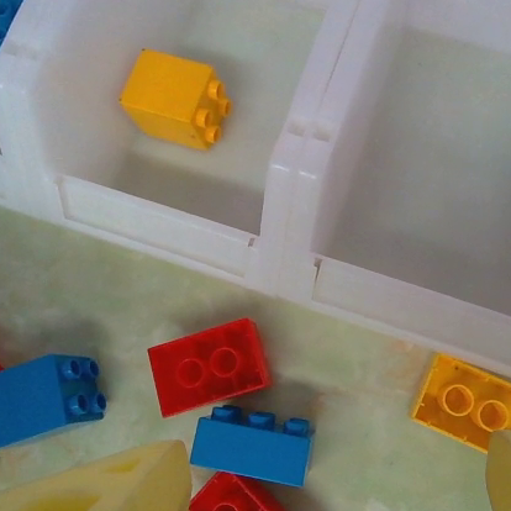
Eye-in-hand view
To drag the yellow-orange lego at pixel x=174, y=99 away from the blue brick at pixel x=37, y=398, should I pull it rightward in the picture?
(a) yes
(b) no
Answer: (a)
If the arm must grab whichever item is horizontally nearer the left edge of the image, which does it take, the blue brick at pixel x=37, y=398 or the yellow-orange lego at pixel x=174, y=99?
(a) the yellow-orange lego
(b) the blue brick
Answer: (b)
